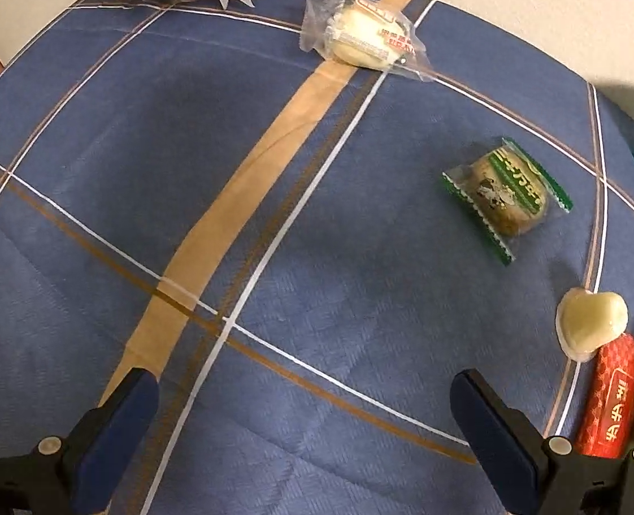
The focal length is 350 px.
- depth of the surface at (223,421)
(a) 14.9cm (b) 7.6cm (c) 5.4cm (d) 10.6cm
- a
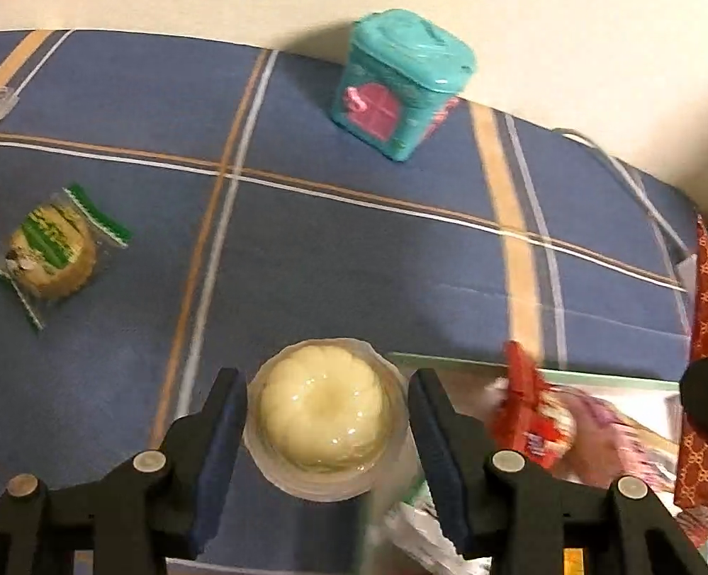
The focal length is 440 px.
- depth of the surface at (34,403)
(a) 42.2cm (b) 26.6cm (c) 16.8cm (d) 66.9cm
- c
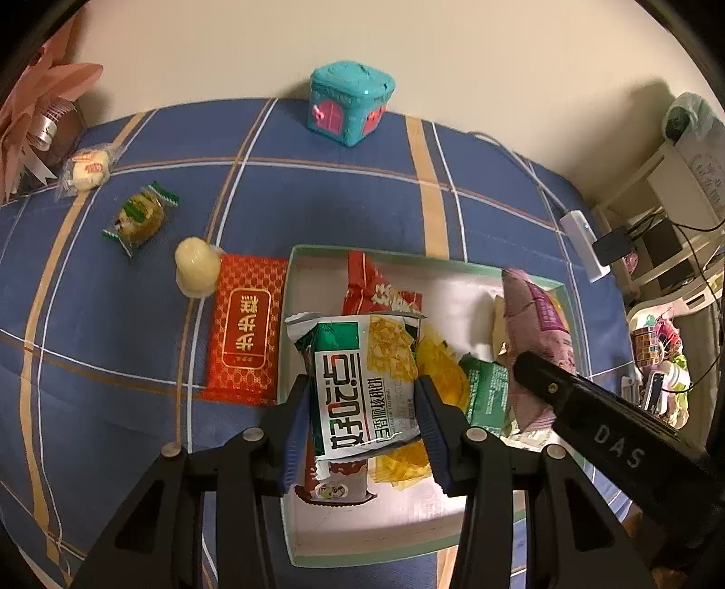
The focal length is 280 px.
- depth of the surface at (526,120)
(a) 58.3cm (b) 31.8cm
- b
